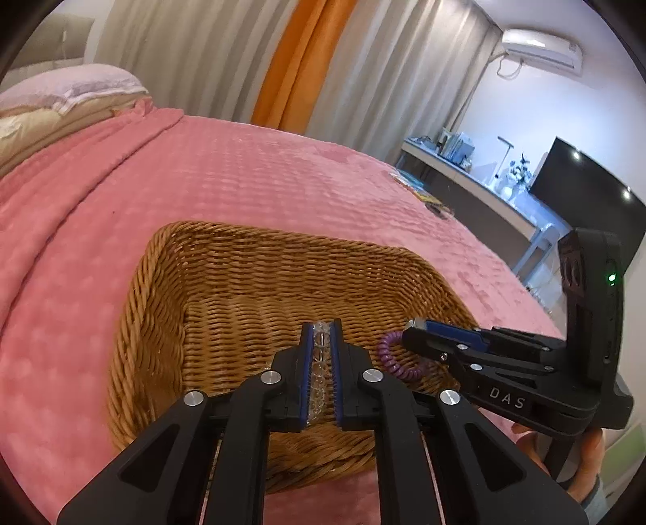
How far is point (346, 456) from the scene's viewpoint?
91 mm

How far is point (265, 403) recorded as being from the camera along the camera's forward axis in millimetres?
66

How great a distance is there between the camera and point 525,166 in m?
1.309

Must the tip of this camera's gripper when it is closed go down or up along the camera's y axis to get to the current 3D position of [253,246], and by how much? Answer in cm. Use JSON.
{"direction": "up", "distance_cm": 5.3}

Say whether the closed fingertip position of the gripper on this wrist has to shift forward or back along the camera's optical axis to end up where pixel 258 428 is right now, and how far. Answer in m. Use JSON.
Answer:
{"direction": "back", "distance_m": 0.077}

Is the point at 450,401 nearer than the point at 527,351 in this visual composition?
Yes

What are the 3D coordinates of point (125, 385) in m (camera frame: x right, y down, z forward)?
(-0.089, 0.053, 0.075)

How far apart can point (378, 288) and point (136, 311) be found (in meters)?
0.236

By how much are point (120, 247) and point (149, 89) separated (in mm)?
1745

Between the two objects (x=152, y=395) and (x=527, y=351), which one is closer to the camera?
(x=152, y=395)

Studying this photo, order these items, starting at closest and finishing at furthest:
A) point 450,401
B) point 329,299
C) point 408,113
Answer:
point 450,401 → point 329,299 → point 408,113

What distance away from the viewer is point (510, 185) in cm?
145.0

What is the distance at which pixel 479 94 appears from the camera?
1606mm

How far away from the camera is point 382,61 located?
140.6 centimetres

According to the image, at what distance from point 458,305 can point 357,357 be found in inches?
7.48

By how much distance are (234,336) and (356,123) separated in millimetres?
1986

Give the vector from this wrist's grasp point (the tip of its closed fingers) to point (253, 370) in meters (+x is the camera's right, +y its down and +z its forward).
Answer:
(-0.050, 0.040, 0.033)

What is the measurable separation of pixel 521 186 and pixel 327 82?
65.52 inches

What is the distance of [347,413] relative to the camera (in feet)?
0.211

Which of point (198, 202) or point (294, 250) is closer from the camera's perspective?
point (294, 250)

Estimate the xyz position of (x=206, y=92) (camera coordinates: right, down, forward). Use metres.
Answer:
(-0.780, -1.171, 1.227)

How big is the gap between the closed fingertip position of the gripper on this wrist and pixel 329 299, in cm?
12.1

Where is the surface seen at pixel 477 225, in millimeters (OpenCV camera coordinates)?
(1157, -313, 1587)

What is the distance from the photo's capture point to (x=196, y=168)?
0.420 metres

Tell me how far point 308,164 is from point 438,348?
2.165 ft

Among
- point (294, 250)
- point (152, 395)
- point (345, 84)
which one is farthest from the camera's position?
point (345, 84)

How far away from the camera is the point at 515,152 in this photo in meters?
1.402
